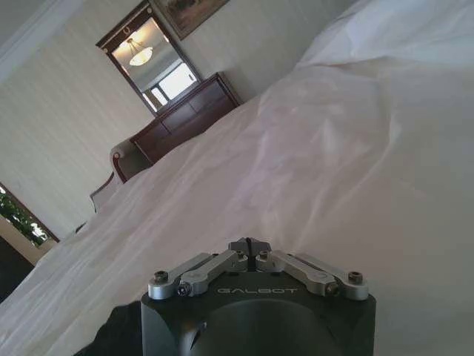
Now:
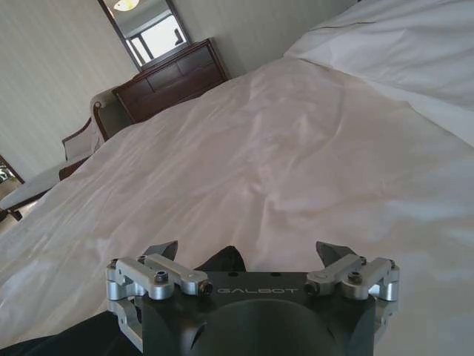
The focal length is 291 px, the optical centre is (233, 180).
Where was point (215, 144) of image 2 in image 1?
[210, 183]
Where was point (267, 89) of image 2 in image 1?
[275, 102]
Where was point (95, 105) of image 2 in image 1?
[115, 156]
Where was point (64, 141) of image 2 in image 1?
[91, 195]
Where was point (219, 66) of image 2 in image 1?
[232, 97]
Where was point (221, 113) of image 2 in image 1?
[223, 142]
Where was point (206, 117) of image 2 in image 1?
[208, 149]
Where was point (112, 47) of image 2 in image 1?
[127, 98]
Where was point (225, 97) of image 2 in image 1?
[231, 123]
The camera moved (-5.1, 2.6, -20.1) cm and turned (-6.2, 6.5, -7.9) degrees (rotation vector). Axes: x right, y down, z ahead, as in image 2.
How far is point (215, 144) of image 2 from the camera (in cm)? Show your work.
In image 1: (210, 183)
Lens distortion: small
Without the rotation = (210, 183) rotated by (6.2, -6.5, 7.9) degrees = (178, 146)
Parallax in x = 178 − 215 = -37 px
Pixels from centre = 178 − 233 = -55 px
Depth = (focal length × move right − pixels from centre × move ahead) / parallax = (291 × (-5.1) − (-55) × (-20.1)) / (-37) = (-1484.1 − 1105.5) / (-37) = -2589.6 / (-37) = 70.0 cm
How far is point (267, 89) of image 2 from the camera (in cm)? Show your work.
In image 1: (275, 102)
Lens distortion: small
Without the rotation = (275, 102) rotated by (6.2, -6.5, 7.9) degrees = (255, 73)
Parallax in y = 73 − 89 = -16 px
Pixels from centre = 73 − 180 = -107 px
Depth = (focal length × move down − pixels from centre × move ahead) / parallax = (291 × 2.6 − (-107) × (-20.1)) / (-16) = (756.6 − 2150.7) / (-16) = -1394.1 / (-16) = 87.1 cm
